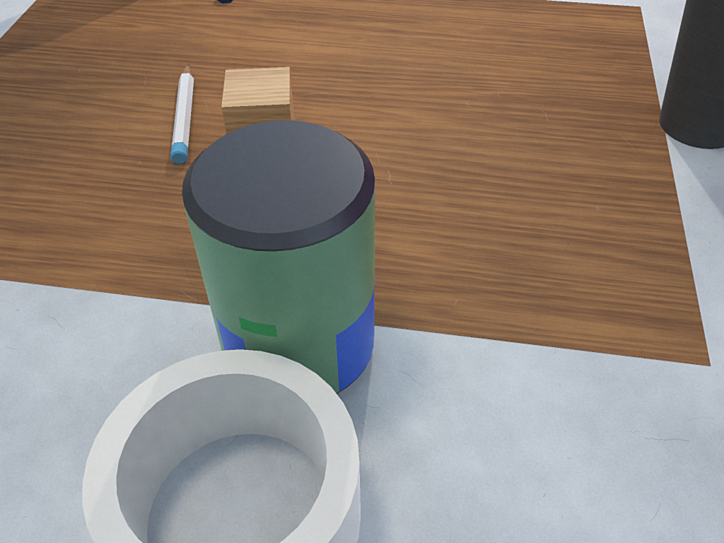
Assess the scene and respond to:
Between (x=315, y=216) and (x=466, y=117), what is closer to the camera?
(x=315, y=216)

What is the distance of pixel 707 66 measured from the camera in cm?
41.6

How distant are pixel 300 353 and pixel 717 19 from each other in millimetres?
294

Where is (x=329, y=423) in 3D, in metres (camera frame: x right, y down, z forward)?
(-0.012, 0.058, 0.273)

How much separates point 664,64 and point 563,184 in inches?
6.38

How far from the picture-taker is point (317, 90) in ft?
1.65

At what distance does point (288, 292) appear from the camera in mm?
271

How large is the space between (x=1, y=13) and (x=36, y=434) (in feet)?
1.33

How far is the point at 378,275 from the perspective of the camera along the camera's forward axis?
0.39 meters

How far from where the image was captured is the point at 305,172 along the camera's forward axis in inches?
10.82

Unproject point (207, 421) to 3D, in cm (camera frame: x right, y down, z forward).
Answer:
(-6.6, 6.4, 30.9)

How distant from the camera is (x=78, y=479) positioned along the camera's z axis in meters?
0.31

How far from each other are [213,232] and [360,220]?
53mm

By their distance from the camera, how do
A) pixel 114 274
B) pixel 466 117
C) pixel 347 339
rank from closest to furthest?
pixel 347 339 < pixel 114 274 < pixel 466 117

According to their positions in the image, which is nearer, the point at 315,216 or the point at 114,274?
the point at 315,216

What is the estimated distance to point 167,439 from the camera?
0.978 ft

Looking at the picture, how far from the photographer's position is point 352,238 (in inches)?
10.56
